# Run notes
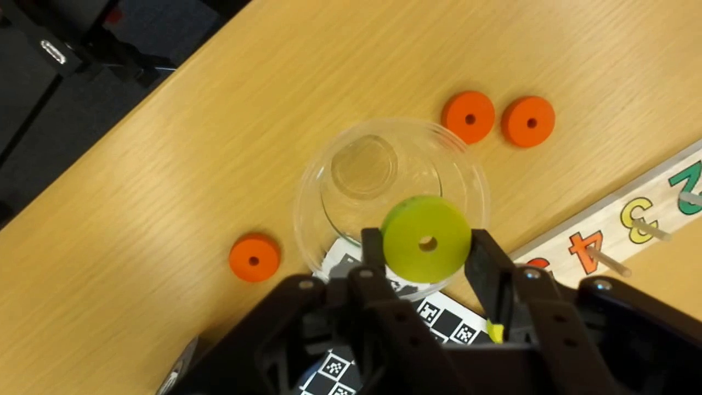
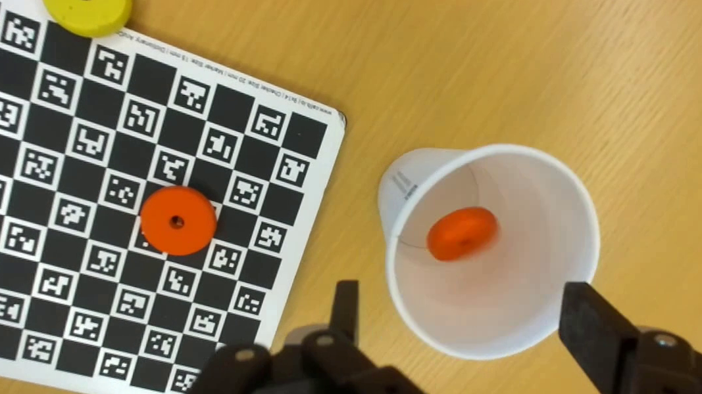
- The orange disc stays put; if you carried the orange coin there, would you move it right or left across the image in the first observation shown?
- right
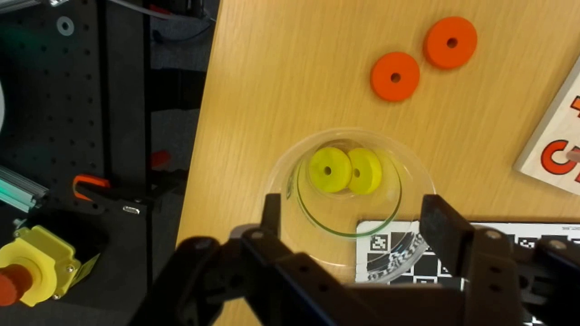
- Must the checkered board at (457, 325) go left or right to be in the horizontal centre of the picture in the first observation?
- left
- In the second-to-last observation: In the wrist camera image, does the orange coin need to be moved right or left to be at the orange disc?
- left
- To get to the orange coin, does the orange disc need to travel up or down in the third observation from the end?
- down
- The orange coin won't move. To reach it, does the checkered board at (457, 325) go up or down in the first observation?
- up
